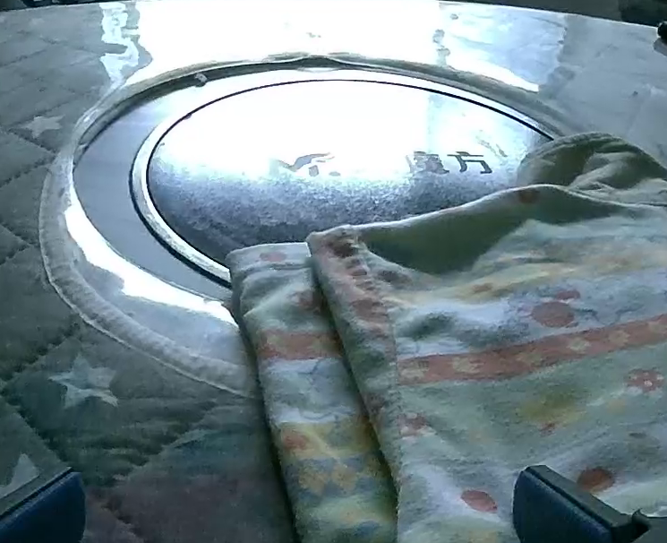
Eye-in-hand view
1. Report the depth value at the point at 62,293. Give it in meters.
About 0.227 m
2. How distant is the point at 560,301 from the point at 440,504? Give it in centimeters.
About 9.7 cm
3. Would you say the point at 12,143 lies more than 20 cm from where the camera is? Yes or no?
Yes
